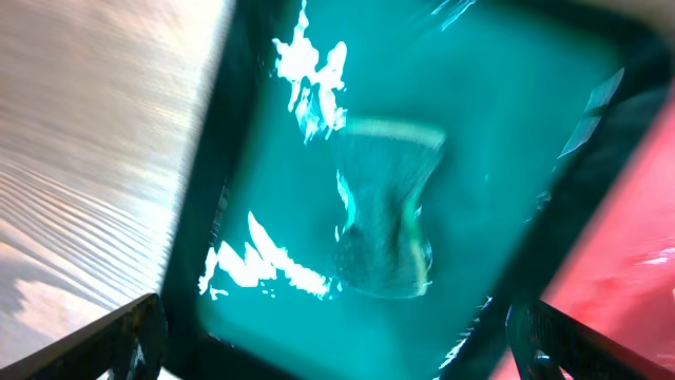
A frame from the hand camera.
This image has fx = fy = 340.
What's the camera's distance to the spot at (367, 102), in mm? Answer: 194 millimeters
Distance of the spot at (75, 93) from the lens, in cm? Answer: 24 centimeters
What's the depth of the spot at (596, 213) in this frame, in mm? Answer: 178 millimeters
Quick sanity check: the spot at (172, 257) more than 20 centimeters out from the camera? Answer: yes
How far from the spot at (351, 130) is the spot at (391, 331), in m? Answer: 0.13 meters
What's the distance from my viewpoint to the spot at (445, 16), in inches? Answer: 7 inches
